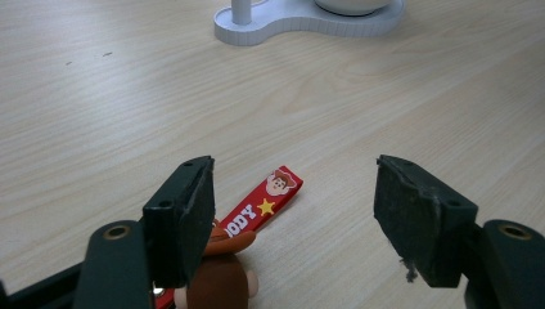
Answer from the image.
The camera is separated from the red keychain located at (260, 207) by 15.8 centimetres.
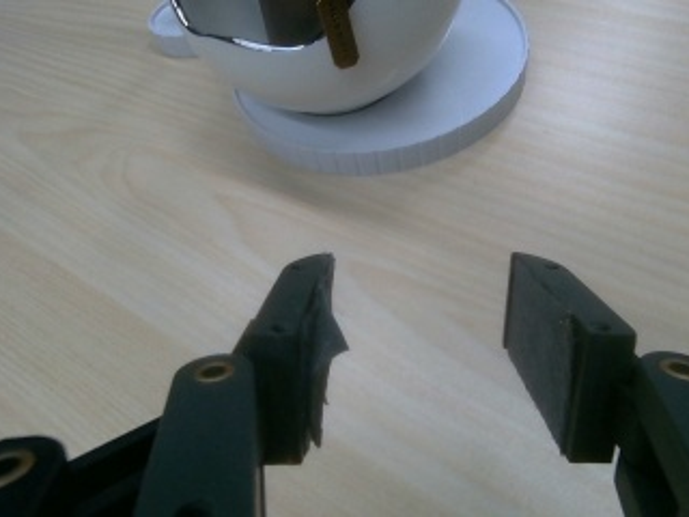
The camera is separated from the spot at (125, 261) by 23.1 centimetres.
